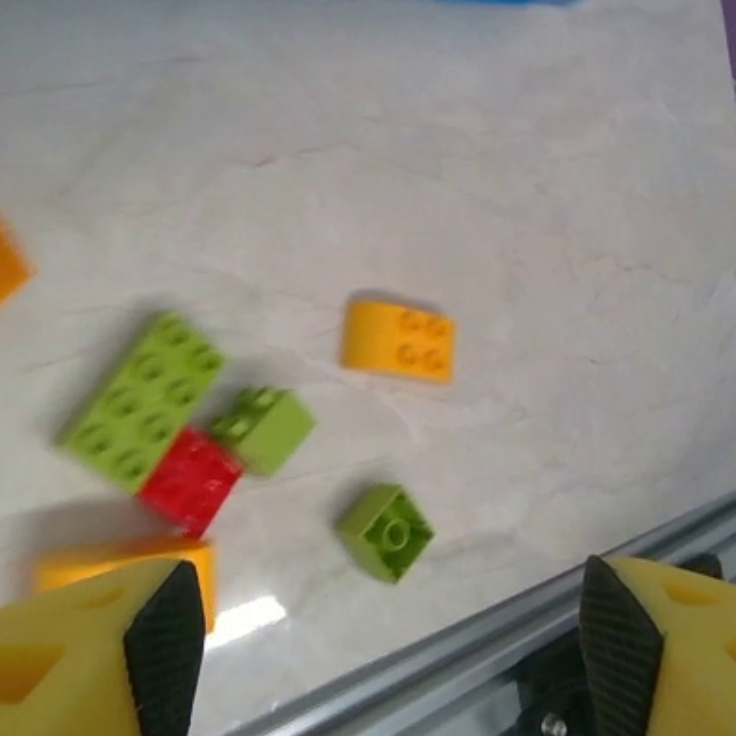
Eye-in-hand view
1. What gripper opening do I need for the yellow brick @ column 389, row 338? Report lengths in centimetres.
3.3 centimetres
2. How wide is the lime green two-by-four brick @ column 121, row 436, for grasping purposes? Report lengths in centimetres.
3.1 centimetres
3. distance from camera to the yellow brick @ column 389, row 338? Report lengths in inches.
13.6 inches
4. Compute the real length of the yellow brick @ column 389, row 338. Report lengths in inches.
2.2 inches
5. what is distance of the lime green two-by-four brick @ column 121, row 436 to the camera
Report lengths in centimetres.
26.6 centimetres
